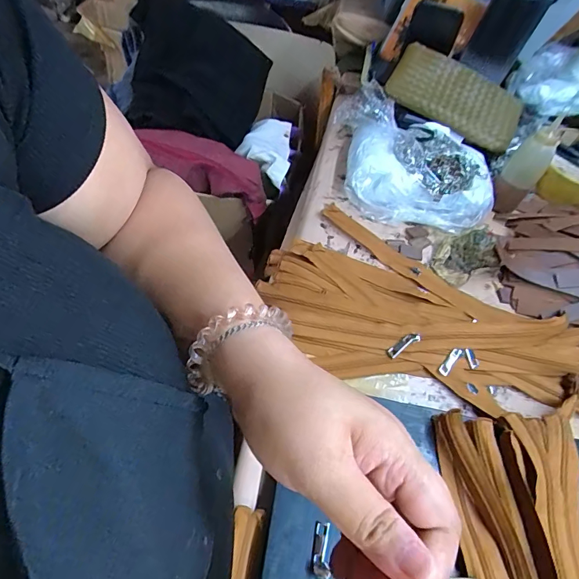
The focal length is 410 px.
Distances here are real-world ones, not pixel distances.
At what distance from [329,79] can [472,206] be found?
346 mm

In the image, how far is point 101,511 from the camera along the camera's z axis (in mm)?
153

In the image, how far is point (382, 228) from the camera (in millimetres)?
575

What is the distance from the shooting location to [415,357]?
0.451 m

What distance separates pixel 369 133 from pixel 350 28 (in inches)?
12.34

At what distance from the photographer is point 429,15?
26.56 inches

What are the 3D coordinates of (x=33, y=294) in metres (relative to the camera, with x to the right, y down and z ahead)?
(-0.101, 0.002, 0.162)

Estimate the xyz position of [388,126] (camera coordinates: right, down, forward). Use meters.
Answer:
(0.145, -0.240, 0.607)

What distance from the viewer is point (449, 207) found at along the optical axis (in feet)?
1.873

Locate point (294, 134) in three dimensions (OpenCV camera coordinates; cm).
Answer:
(1.0, -31.5, 84.2)

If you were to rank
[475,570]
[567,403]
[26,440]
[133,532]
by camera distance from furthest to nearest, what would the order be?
[567,403] > [475,570] > [133,532] > [26,440]

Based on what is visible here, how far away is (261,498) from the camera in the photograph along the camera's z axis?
346 millimetres

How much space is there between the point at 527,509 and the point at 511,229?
0.396m

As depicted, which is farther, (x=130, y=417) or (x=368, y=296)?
(x=368, y=296)

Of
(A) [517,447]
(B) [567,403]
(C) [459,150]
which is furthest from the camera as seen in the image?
(C) [459,150]

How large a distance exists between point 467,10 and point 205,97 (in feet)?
1.480

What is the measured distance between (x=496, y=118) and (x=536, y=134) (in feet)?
0.342

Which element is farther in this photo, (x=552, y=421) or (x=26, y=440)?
(x=552, y=421)

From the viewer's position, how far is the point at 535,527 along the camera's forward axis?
1.091ft

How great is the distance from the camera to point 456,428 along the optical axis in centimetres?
36.5

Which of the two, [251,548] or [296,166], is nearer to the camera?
[251,548]

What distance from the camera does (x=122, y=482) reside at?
0.532 feet

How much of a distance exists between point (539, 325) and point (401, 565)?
0.386m
